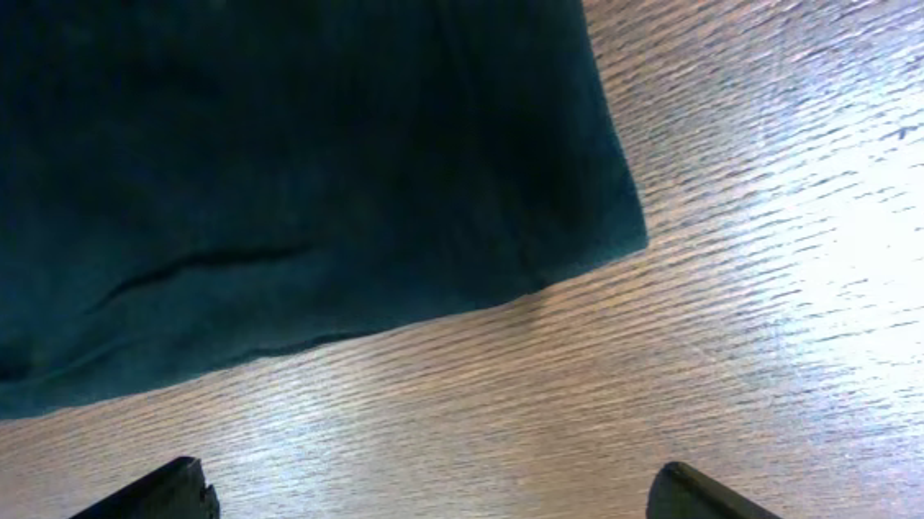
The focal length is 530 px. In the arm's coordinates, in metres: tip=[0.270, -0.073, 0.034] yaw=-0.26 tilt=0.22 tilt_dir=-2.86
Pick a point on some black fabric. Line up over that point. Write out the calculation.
Black fabric: at (233, 180)
Going straight down, the gripper lands at: (465, 340)
Gap right in the picture: about -0.054 m
Gap up in the picture: about 0.038 m
Picture right, in the arm's axes = (cos(yaw), sin(yaw)) = (cos(-0.26), sin(-0.26)) = (0.966, -0.257)
Picture up, in the arm's axes = (-sin(yaw), cos(yaw)) = (0.257, 0.966)
Move = gap right * picture right + gap up * picture up = -0.054 * (0.966, -0.257) + 0.038 * (0.257, 0.966) = (-0.042, 0.051) m
New position = tip + move = (0.270, -0.073) + (-0.042, 0.051) = (0.228, -0.022) m
Length of the move = sqrt((-0.042)^2 + 0.051^2) = 0.066 m
Already lined up (within 0.02 m)? 0.066 >= 0.02, so no
